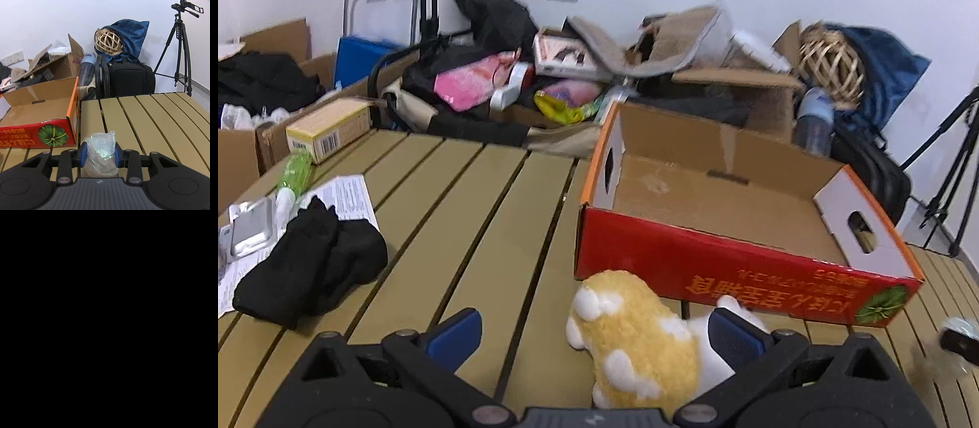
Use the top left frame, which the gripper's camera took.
Which would the camera see as farther away: point [179, 193] or the slatted tan table located at [156, 123]?
Answer: the slatted tan table located at [156, 123]
Next, the distance between point [126, 126] and the red cardboard box located at [25, 135]. Answer in metres.
Answer: approx. 0.216 metres
How much extra depth does the tripod located at [180, 53] have over point [126, 126]? Answer in metres.
Answer: approx. 0.379 metres
Need to know the nearer one: the red cardboard box located at [25, 135] or point [145, 105].
Answer: the red cardboard box located at [25, 135]
Ranking point [144, 160] and point [33, 147] by distance from the camera, which comes out farther?
Answer: point [33, 147]
From this vantage point, how far off is point [47, 71]? Answer in metres.
Answer: approx. 0.489 metres
Along the viewing direction, how far away is point [147, 39]? Answer in metres.
Answer: approx. 0.850 metres
Report the point-to-point distance between the slatted tan table located at [156, 123] and point [147, 39]. Answer in metres.
Answer: approx. 0.863 metres
